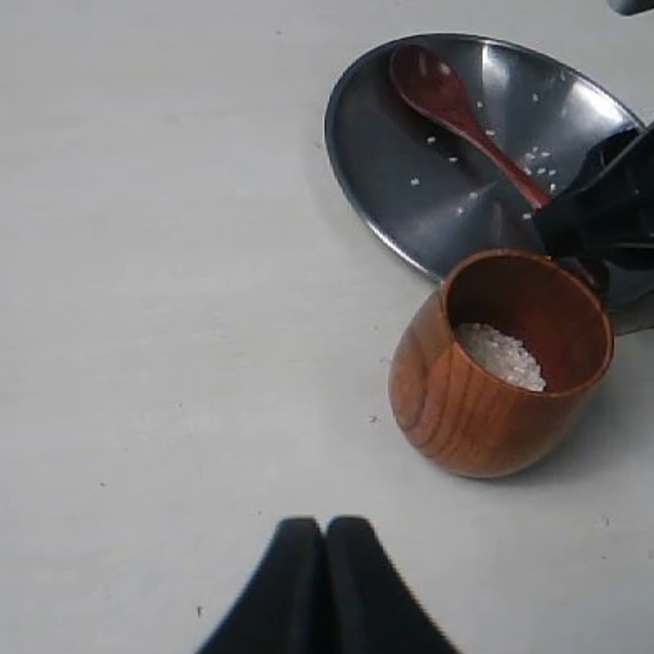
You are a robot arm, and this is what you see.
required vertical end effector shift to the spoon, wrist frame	57 millimetres up
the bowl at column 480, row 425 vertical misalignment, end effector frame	54 millimetres down
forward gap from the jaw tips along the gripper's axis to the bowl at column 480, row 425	171 millimetres
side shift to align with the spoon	61 millimetres right
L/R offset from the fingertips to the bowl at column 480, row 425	59 millimetres right
